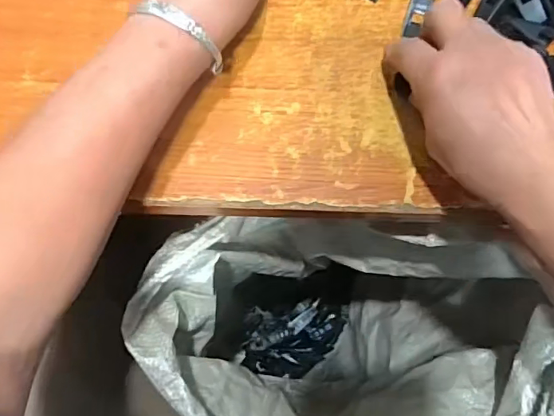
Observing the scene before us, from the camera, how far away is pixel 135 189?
372 mm

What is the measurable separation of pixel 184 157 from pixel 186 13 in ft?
0.315

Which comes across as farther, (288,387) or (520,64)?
(288,387)

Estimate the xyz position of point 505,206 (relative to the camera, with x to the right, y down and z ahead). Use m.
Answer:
(0.130, 0.000, 0.285)

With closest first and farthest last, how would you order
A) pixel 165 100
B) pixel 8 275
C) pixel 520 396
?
pixel 8 275 < pixel 165 100 < pixel 520 396

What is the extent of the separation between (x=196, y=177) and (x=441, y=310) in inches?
16.52

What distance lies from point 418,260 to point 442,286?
20.3 cm

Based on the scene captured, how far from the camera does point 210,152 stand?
0.369 metres

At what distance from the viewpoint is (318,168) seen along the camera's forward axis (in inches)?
14.46

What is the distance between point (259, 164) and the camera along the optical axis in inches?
14.45

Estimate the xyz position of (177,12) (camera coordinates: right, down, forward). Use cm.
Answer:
(-5.9, -11.5, 31.4)

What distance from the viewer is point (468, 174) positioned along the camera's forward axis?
11.58 inches

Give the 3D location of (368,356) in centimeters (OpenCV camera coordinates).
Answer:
(13.8, 22.2, 74.1)

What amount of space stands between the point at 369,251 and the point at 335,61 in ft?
0.711

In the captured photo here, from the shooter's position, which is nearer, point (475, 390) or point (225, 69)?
point (225, 69)

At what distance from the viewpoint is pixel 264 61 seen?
0.387 meters

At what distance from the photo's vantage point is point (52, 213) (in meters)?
0.249

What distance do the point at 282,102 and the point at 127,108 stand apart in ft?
0.424

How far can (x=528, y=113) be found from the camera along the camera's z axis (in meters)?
0.280

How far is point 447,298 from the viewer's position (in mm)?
638

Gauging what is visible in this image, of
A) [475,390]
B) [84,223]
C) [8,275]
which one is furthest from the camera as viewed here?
[475,390]

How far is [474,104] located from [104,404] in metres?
0.378

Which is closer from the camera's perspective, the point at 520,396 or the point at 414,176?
the point at 414,176
